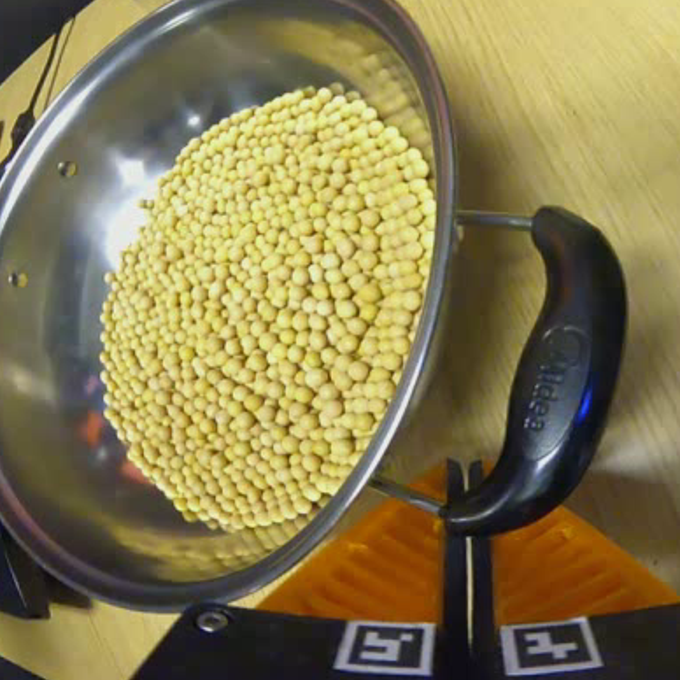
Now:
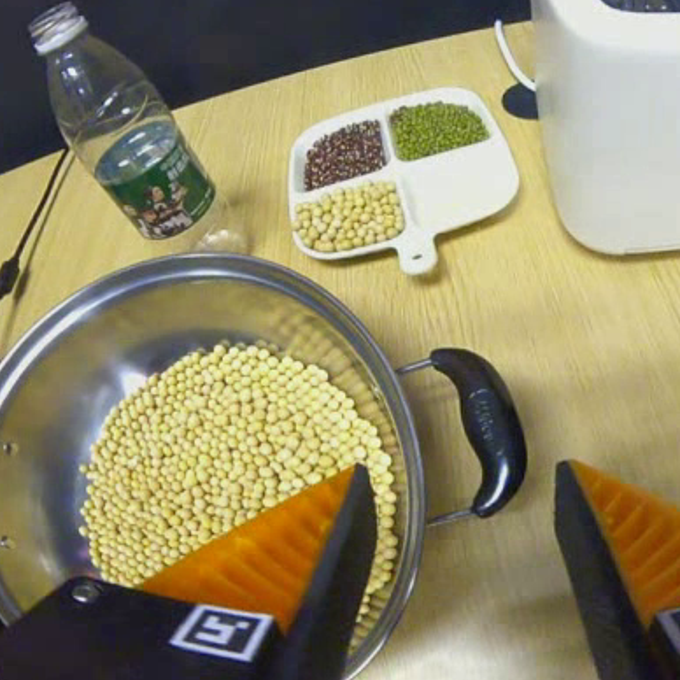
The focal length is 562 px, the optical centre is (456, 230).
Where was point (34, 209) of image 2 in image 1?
[40, 78]
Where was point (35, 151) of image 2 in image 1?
[34, 45]
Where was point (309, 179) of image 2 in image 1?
out of view
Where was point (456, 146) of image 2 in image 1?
out of view
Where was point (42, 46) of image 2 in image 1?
out of view
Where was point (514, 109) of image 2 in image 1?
out of view
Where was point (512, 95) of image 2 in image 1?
out of view
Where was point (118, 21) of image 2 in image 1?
out of view
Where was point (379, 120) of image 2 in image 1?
out of view
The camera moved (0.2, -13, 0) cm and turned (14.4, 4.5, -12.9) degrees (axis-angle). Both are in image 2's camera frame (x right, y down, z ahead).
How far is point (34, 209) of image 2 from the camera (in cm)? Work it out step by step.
Same point in image 1: (40, 78)
Lens distortion: too large to triangulate
Depth by eye ≈ 43.1 cm
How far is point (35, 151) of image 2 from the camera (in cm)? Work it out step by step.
Same point in image 1: (34, 45)
Lens distortion: too large to triangulate
Depth by eye ≈ 54.1 cm
